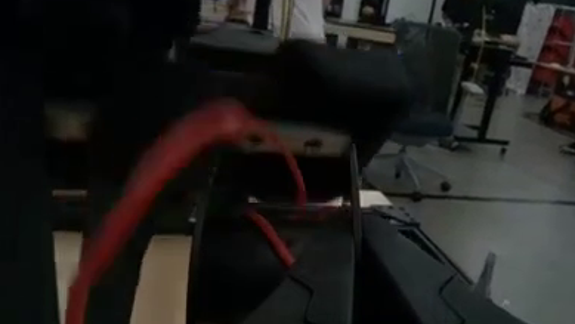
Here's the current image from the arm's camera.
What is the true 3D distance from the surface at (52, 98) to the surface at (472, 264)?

about 2.49 m

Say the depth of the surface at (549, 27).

about 4.84 m

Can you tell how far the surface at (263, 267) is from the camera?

about 0.12 m

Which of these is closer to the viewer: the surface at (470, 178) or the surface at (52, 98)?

the surface at (52, 98)

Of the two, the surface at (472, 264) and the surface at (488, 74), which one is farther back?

the surface at (488, 74)

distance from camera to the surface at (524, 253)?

about 2.52 m

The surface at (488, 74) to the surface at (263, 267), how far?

about 4.01 m

